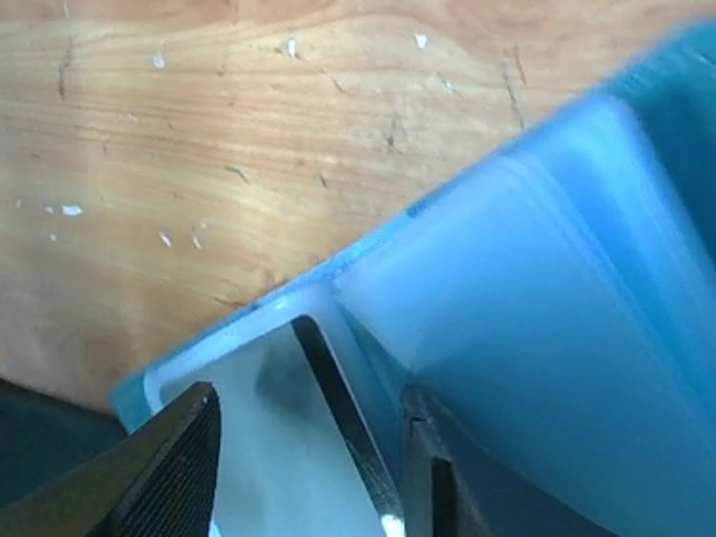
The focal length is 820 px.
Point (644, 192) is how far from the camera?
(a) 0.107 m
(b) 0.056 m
(a) 0.107 m

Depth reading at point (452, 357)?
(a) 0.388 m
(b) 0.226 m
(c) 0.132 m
(c) 0.132 m

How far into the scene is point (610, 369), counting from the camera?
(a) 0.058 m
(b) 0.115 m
(b) 0.115 m

